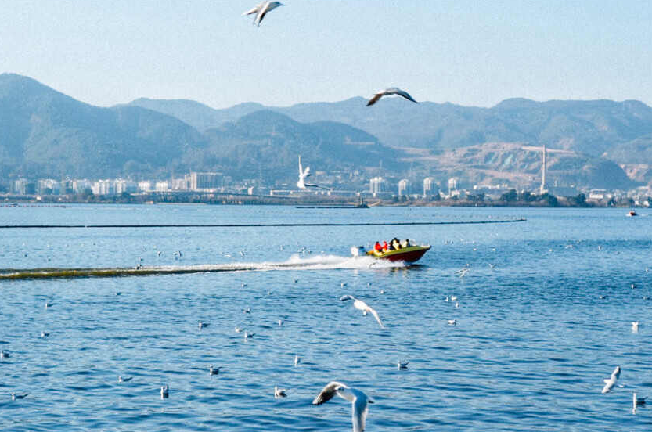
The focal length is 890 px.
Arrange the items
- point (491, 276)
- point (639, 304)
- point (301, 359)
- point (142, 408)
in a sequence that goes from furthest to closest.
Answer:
point (491, 276), point (639, 304), point (301, 359), point (142, 408)

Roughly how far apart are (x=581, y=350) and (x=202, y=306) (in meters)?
21.5

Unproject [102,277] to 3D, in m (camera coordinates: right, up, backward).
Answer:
(-15.93, -4.38, -64.37)

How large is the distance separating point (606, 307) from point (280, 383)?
2729 cm

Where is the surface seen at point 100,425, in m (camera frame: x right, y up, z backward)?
(-5.87, -5.45, -23.61)

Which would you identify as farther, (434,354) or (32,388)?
(434,354)

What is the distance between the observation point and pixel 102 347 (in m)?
35.4

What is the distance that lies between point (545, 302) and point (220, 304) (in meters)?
18.7

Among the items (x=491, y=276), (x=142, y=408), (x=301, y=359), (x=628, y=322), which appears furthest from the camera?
(x=491, y=276)

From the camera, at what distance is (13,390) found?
1089 inches

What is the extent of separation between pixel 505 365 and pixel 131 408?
1329 centimetres

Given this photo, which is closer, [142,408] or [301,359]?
[142,408]

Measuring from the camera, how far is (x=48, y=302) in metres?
47.7

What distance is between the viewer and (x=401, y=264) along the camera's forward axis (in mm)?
75513

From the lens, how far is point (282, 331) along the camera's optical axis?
3929 cm

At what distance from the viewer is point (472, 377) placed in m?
29.5

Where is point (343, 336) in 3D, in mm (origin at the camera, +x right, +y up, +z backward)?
(730, -5093, -37868)

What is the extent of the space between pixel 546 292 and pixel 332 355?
2834cm

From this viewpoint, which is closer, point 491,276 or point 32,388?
point 32,388

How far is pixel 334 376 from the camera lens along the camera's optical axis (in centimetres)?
2931

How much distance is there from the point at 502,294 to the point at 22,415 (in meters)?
36.8

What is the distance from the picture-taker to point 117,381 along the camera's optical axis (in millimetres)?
28728

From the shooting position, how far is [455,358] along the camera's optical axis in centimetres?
3299
